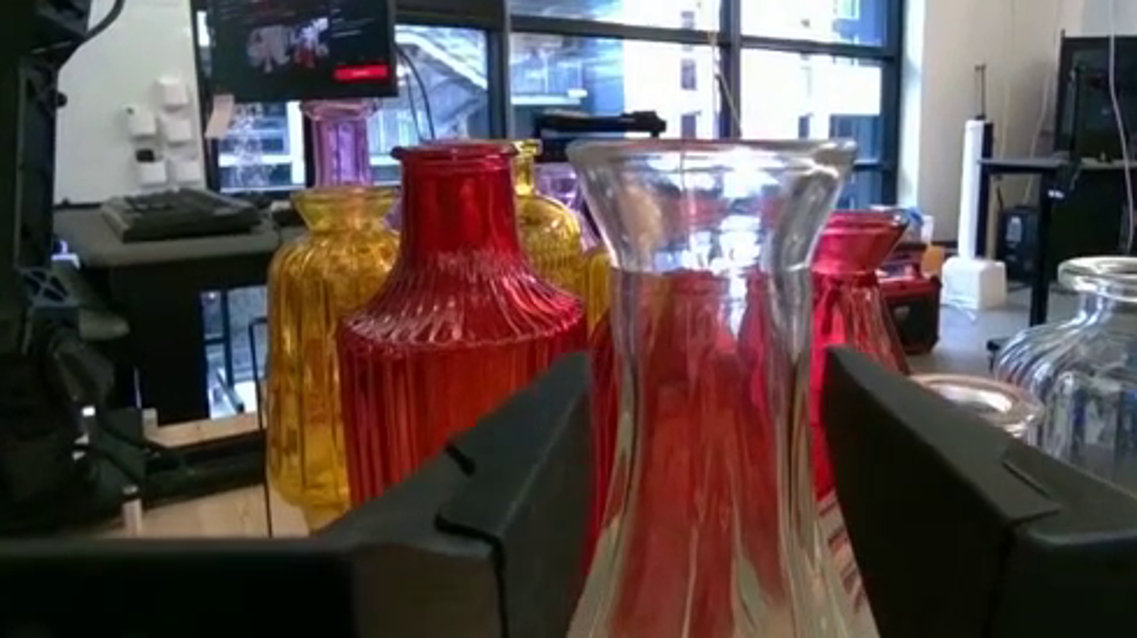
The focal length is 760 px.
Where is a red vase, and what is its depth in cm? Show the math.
Pixel: (467, 323)
Opposite edges: (340, 329), (580, 307)
Span in pixels = √((580 − 340)² + (329 − 307)²) = 241 px
Actual span ≈ 5.5 cm
Depth = focal length × actual span ÷ span in pixels = 760 × 5.5 ÷ 241 = 17.3 cm
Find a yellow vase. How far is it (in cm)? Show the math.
Pixel: (328, 272)
Opposite edges: (287, 499), (347, 187)
Span in pixels = √((347 − 287)² + (499 − 187)²) = 318 px
Actual span ≈ 11.3 cm
Depth = focal length × actual span ÷ span in pixels = 760 × 11.3 ÷ 318 = 27.0 cm
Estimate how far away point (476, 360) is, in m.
0.16
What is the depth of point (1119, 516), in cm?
6.1
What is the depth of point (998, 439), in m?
0.08
